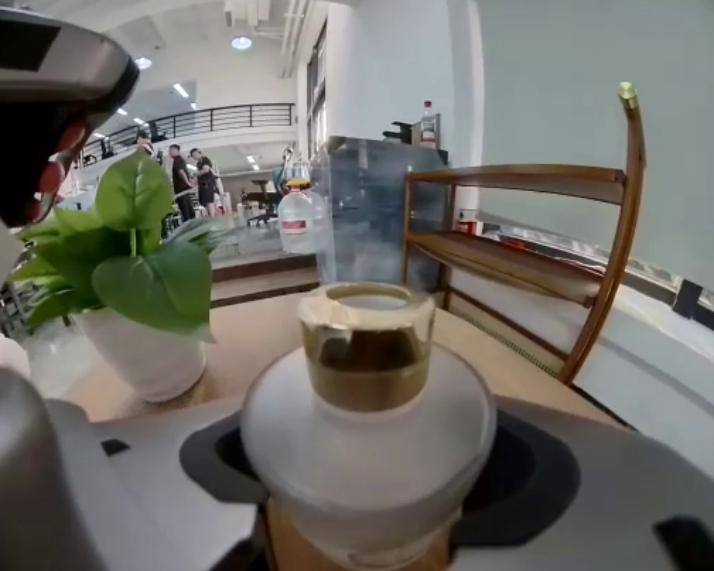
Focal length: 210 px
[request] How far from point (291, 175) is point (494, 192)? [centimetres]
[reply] about 358.7 centimetres
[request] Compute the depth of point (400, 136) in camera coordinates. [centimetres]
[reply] about 95.1 centimetres
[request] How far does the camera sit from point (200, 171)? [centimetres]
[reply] about 359.6 centimetres
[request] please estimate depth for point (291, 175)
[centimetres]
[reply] about 353.7 centimetres
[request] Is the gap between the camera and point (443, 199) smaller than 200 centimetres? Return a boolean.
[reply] true
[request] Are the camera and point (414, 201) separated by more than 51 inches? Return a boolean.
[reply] false
